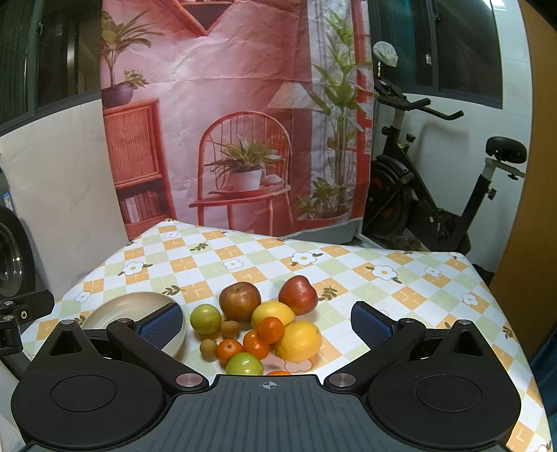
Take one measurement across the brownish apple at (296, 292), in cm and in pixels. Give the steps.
Real size ≈ 6.2 cm
Opposite edges: (284, 283), (315, 307)
Apparent size = √((315 - 284)² + (307 - 283)²) = 39 px
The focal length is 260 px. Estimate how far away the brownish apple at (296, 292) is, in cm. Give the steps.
Depth = focal length · real size / apparent size = 260 · 6.2 / 39 = 41.3 cm
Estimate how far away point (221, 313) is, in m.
0.43
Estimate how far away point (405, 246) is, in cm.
142.3
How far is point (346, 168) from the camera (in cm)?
125.7
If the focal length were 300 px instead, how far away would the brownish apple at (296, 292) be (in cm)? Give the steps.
Depth = focal length · real size / apparent size = 300 · 6.2 / 39 = 47.7 cm
